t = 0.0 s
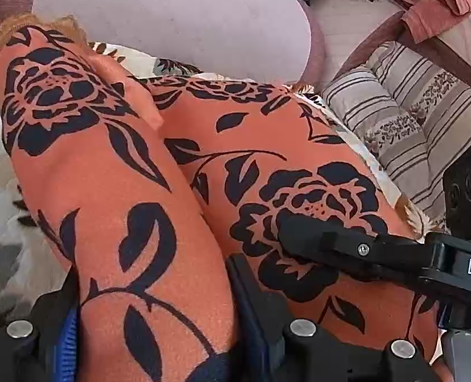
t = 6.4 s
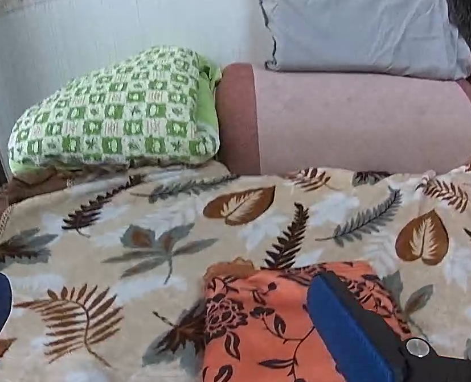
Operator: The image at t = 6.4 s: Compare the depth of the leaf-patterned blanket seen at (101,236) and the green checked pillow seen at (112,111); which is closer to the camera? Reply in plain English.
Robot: Of the leaf-patterned blanket seen at (101,236) and the green checked pillow seen at (112,111), the shallower in depth is the leaf-patterned blanket.
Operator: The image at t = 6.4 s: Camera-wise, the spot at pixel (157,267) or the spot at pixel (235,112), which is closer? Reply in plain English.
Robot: Between the spot at pixel (157,267) and the spot at pixel (235,112), the one closer to the camera is the spot at pixel (157,267).
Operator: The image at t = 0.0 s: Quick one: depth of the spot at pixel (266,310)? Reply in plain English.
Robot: Along the camera's viewing axis, the spot at pixel (266,310) is 9.1 cm out.
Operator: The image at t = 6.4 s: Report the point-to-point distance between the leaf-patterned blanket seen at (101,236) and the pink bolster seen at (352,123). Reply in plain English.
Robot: The distance of the leaf-patterned blanket seen at (101,236) from the pink bolster seen at (352,123) is about 60.2 cm.
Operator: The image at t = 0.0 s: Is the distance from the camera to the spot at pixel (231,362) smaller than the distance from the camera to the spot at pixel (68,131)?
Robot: yes
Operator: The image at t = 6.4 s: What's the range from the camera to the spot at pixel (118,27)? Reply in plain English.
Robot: From where the picture was taken, the spot at pixel (118,27) is about 95.4 cm away.
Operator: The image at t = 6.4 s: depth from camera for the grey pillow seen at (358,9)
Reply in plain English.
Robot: Measured from the camera, the grey pillow seen at (358,9) is 79.9 cm away.
